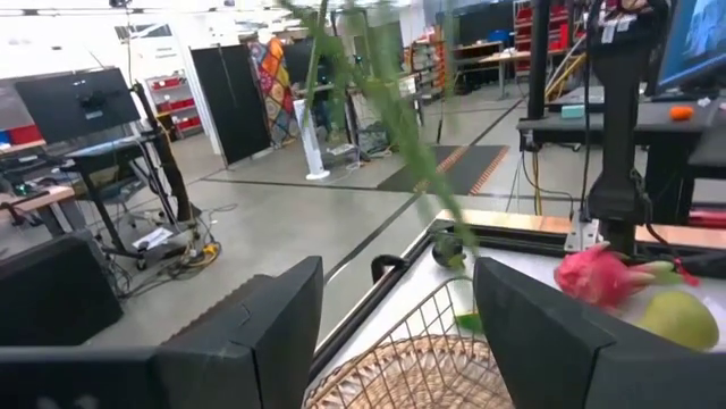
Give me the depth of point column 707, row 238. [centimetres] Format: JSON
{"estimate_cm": 67.3}
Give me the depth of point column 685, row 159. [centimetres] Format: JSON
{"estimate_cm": 89.1}
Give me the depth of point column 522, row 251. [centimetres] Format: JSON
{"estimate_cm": 75.6}
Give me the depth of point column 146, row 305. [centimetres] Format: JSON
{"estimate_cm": 243.6}
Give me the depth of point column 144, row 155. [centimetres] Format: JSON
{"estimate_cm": 297.0}
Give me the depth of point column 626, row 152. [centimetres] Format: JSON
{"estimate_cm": 57.2}
